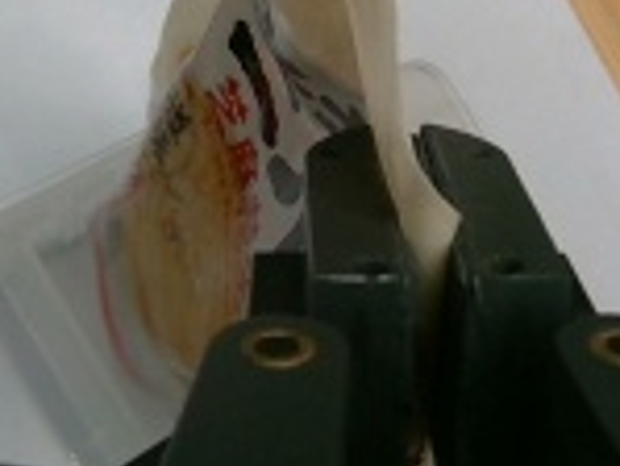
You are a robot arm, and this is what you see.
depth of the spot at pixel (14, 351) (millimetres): 280
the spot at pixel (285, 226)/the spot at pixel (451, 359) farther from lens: spot at pixel (285, 226)
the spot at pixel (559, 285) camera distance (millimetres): 79
